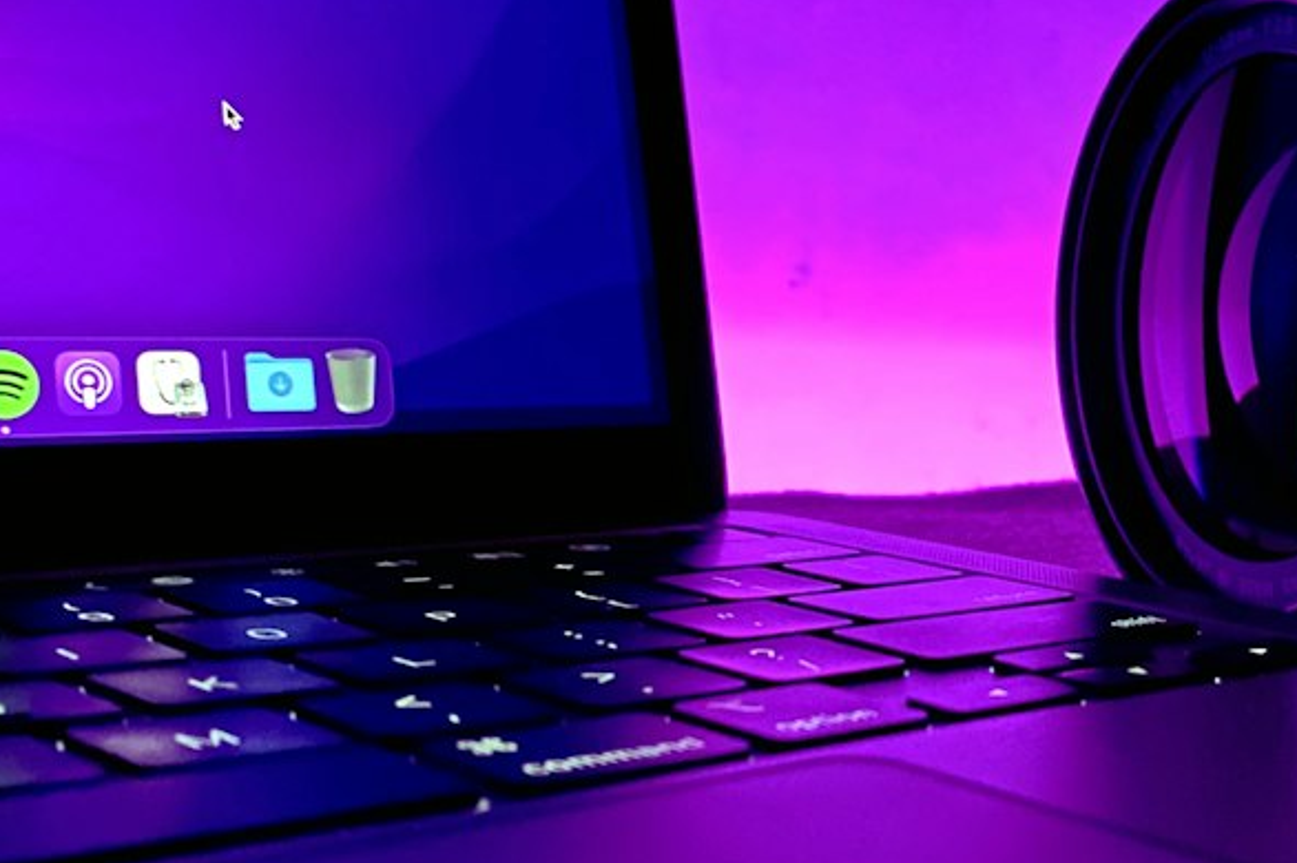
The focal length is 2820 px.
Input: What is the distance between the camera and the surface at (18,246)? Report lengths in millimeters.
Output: about 256 mm
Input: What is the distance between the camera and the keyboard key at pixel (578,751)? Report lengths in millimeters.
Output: about 203 mm
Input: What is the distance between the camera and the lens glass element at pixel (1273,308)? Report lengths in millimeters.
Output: about 316 mm
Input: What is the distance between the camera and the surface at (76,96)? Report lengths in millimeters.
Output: about 260 mm
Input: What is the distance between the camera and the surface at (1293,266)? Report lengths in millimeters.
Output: about 315 mm
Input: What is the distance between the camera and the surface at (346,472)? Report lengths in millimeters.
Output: about 273 mm
